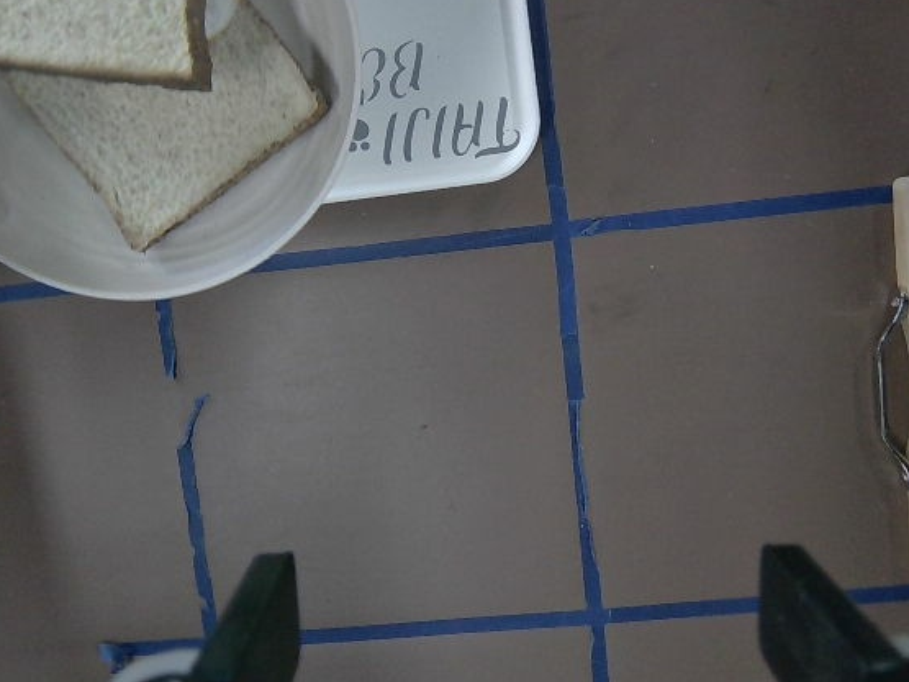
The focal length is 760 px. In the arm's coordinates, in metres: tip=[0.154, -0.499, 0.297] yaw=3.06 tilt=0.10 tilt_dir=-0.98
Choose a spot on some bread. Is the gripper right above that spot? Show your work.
Bread: at (159, 151)
Where the gripper would land: (519, 369)
Offset right in the picture ≈ -0.146 m
Offset up in the picture ≈ 0.113 m
Picture right, in the arm's axes = (cos(yaw), sin(yaw)) = (cos(3.06), sin(3.06)) = (-0.997, 0.082)
Picture up, in the arm's axes = (-sin(yaw), cos(yaw)) = (-0.082, -0.997)
Move = offset right × picture right + offset up × picture up = -0.146 × (-0.997, 0.082) + 0.113 × (-0.082, -0.997) = (0.136, -0.125) m
Goal = tip + move = (0.154, -0.499) + (0.136, -0.125) = (0.290, -0.624) m
Length of the move = √(0.136² + (-0.125)²) = 0.185 m
Lined up (within 0.02 m)? 0.185 ≥ 0.02, so no
